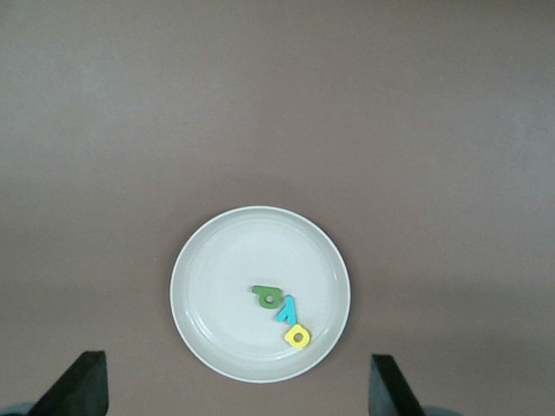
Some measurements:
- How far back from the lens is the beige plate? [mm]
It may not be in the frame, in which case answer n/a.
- approximately 513 millimetres
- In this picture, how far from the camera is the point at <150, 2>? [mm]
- approximately 497 millimetres
